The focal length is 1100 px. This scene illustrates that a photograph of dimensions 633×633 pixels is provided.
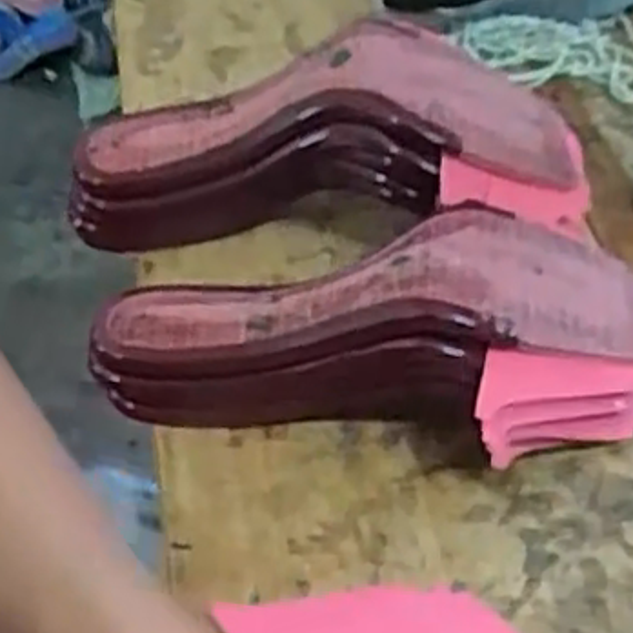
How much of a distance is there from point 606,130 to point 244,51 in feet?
0.721

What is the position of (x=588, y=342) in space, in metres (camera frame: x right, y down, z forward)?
(0.112, 0.011, 0.459)

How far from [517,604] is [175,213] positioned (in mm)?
253

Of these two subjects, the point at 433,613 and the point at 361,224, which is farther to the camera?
the point at 361,224

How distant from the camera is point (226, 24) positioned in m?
0.707

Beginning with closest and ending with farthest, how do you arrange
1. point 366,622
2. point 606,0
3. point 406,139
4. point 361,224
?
point 366,622, point 406,139, point 361,224, point 606,0

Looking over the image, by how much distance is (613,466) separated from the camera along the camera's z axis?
479mm

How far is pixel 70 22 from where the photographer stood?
70.33 inches

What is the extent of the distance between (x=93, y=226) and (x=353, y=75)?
14.7 cm

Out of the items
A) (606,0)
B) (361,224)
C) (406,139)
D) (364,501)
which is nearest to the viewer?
(364,501)

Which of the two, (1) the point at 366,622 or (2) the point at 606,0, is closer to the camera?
(1) the point at 366,622

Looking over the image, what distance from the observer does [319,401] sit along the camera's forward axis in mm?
477

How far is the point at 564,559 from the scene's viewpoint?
0.444 meters

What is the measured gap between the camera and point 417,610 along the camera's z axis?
0.423m

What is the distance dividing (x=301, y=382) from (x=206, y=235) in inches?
5.12

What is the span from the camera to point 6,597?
0.799 feet

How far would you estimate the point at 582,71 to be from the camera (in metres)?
0.683

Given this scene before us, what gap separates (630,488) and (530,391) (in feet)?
0.227

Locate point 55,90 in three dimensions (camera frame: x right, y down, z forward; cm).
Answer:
(-42.8, -36.9, 181.4)

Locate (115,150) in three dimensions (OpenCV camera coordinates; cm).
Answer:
(-9.8, -8.0, 53.7)

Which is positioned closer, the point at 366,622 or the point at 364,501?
the point at 366,622

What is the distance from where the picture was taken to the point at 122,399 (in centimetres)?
47.7

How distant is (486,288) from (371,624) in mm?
141
